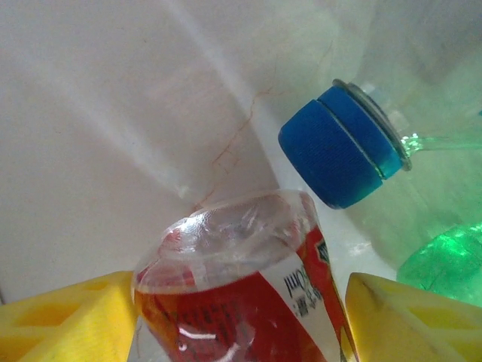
Q1. Which side of the green bottle is the blue cap at 335,145 on in the image, left or right?
A1. left

Q2. Does the green bottle need to move down or up in the image so that it reaches the blue cap at 335,145?
A2. up

Q3. Is the blue cap at 335,145 narrower than a width of 10mm?
A3. no

Q4. Seen from the camera, does the blue cap at 335,145 appear farther or closer than the green bottle?
A4. closer

